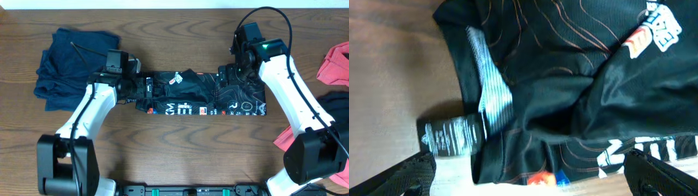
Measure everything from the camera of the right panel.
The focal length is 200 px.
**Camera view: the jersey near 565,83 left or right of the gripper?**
right

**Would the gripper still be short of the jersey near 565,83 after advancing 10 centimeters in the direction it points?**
no

